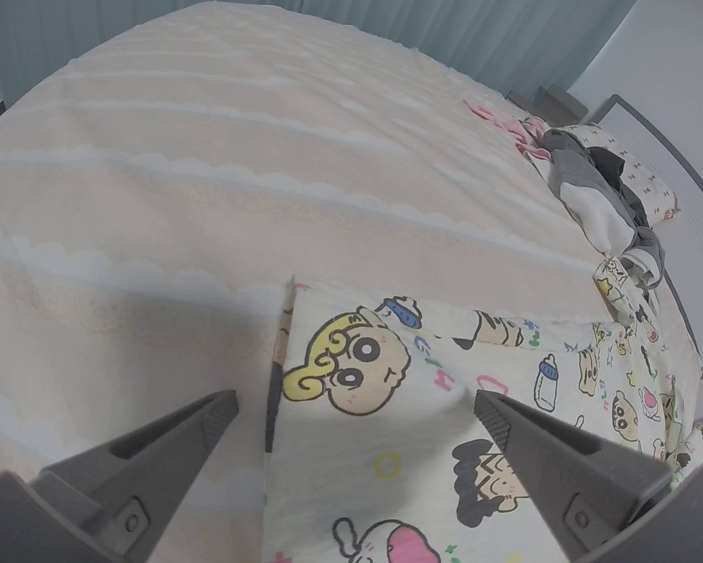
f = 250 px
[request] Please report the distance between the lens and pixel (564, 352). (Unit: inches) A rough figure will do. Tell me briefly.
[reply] 6 inches or so.
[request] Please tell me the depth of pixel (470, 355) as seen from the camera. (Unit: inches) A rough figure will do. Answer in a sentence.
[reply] The camera is 5 inches from pixel (470, 355).
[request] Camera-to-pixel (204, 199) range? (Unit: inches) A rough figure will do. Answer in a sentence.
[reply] That's 5 inches.
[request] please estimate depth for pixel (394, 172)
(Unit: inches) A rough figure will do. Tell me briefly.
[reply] Roughly 7 inches.
